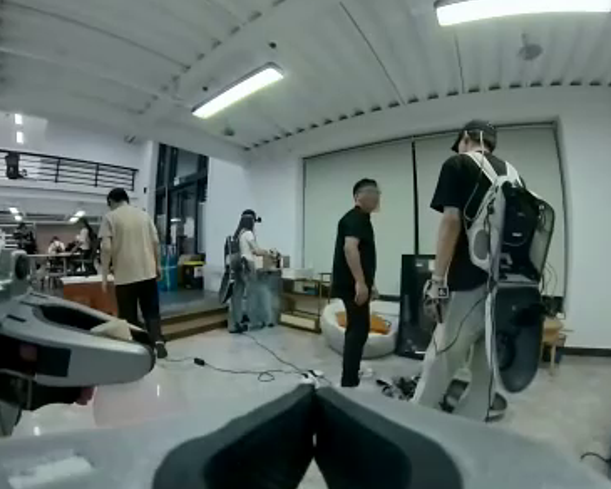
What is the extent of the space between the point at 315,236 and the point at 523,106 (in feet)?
10.906

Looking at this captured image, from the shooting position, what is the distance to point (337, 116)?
3.416 m

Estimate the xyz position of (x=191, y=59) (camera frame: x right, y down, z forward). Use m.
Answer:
(-1.141, -1.882, 2.140)

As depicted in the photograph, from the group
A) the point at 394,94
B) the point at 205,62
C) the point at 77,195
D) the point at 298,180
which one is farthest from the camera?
the point at 77,195

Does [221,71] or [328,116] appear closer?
[221,71]

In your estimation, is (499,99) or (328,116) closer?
(499,99)

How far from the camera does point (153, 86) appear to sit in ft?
8.058

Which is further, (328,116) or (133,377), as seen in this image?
(328,116)

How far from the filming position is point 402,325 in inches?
95.84

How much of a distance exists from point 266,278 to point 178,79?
9.053ft

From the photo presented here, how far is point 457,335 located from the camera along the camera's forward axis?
39.42 inches

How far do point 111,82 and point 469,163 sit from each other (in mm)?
3553

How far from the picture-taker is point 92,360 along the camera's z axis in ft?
0.388

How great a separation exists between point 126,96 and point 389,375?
4.296 metres

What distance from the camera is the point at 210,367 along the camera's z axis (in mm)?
2160

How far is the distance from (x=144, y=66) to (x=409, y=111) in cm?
313.1

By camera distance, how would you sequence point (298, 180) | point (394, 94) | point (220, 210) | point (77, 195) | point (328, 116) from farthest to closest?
point (77, 195) > point (220, 210) > point (298, 180) > point (328, 116) > point (394, 94)

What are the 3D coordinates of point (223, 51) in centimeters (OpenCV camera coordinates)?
(-77.4, -184.4, 204.0)

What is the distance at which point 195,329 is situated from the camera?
312.2cm

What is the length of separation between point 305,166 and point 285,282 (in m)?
1.943

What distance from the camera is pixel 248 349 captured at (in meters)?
2.669

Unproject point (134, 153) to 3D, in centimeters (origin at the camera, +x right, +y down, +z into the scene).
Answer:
(-569.1, -312.8, 736.1)

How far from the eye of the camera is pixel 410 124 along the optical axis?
2.980m
